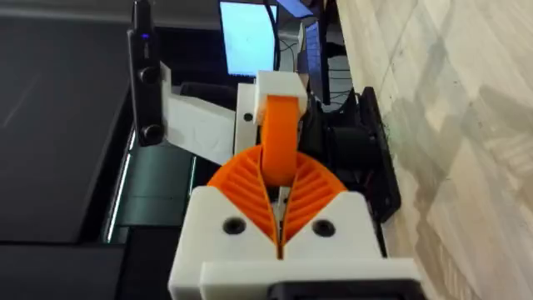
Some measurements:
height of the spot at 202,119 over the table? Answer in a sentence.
It's 0.231 m up.
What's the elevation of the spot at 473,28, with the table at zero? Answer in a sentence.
Its height is 0.000 m.
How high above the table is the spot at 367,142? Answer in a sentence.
Its height is 0.026 m.
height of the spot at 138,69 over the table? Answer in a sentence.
It's 0.294 m up.
